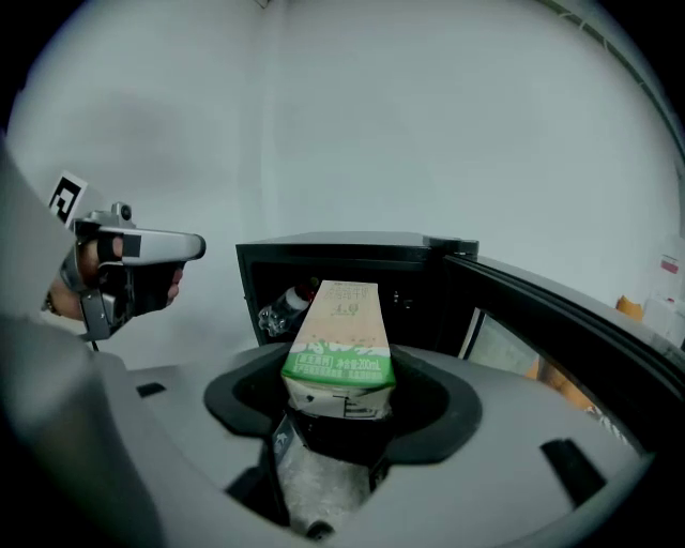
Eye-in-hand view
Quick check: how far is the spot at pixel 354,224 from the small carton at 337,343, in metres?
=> 0.512 metres.
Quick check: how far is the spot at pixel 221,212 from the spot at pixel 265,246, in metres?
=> 0.480 metres.
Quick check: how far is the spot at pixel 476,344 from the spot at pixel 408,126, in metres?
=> 0.606 metres.
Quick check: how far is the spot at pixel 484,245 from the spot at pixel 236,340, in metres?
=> 1.055 metres.
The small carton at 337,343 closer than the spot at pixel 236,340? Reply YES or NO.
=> YES.
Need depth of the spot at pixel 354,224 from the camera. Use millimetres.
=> 553 millimetres.
